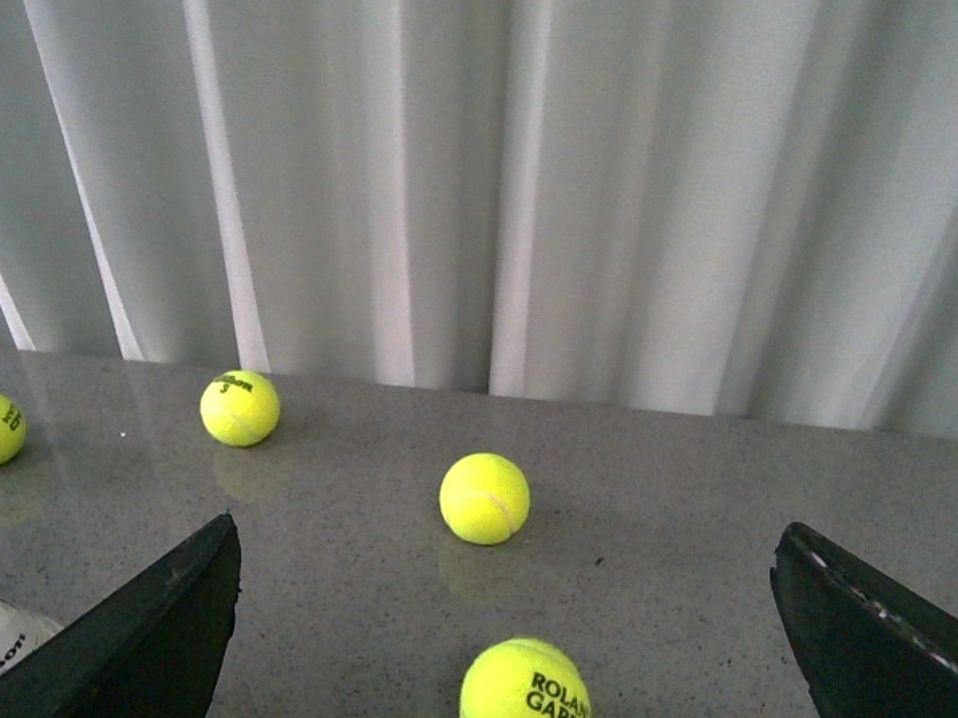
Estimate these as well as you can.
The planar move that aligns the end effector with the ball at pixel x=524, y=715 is 1.2 inches to the right and 8.3 inches down.
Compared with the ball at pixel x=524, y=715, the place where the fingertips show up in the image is higher.
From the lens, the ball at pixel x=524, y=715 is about 11.7 inches away.
